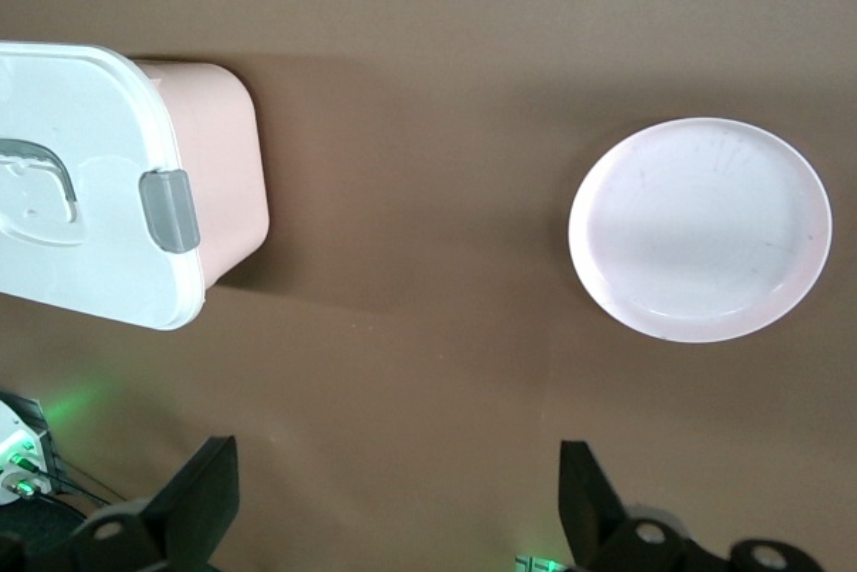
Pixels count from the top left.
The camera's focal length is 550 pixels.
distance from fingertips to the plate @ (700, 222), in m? 0.350
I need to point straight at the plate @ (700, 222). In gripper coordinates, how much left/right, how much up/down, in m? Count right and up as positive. [0.216, 0.053]
